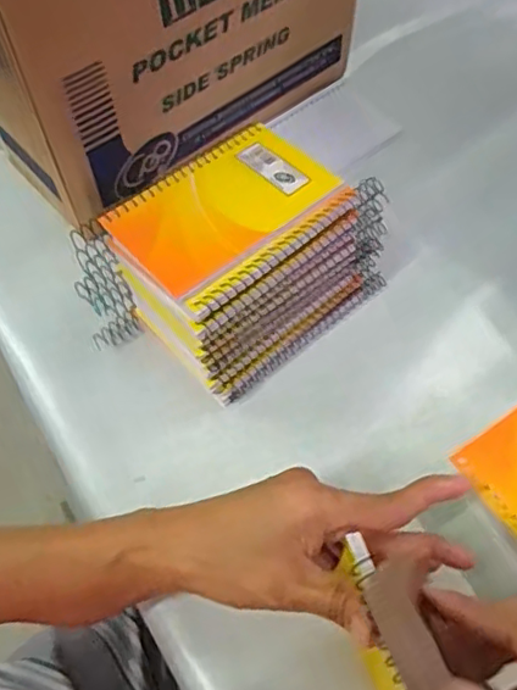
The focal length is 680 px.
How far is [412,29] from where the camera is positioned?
2.146ft

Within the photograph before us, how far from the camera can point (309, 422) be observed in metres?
0.45

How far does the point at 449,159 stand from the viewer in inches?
22.32

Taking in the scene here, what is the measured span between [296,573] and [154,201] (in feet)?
0.75

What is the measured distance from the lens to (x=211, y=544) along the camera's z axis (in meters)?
0.34

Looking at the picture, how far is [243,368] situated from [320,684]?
0.18m

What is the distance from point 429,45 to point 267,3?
0.23 m

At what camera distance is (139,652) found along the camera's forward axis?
1.936 feet

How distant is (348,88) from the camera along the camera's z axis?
1.976 feet

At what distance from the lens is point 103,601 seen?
35.2 cm

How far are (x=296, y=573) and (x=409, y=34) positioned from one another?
54.1 cm

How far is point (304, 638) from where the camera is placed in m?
0.37

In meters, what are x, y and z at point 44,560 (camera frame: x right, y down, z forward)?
(-0.107, 0.104, 0.350)

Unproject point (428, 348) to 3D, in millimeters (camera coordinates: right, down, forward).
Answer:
(117, -1, 478)

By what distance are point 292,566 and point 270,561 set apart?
0.01 m

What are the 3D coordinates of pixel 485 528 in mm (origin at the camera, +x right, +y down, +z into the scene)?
(129, 102, 407)

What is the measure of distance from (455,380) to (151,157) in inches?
10.84

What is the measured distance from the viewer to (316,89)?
59.8 centimetres
